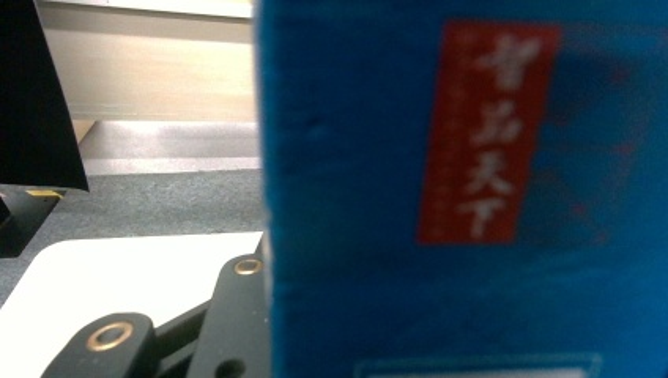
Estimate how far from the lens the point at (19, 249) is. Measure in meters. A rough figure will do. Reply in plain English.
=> The point at (19, 249) has a depth from the camera of 1.04 m.
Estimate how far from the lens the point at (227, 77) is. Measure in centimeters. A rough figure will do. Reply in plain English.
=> In this image, the depth of the point at (227, 77) is roughly 135 cm.
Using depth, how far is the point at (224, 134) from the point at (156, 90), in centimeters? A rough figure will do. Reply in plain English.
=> The point at (156, 90) lies at a distance from the point at (224, 134) of about 52 cm.
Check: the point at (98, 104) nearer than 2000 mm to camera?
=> Yes.
